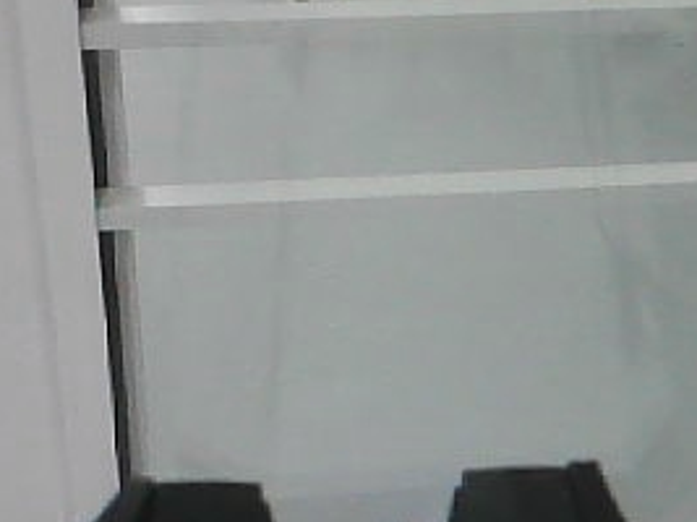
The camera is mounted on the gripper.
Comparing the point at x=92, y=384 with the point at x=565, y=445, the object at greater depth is the point at x=565, y=445.
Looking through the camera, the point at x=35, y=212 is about 38 cm away.
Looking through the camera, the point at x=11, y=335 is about 40 cm away.
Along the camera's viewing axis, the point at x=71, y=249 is 39 cm out.
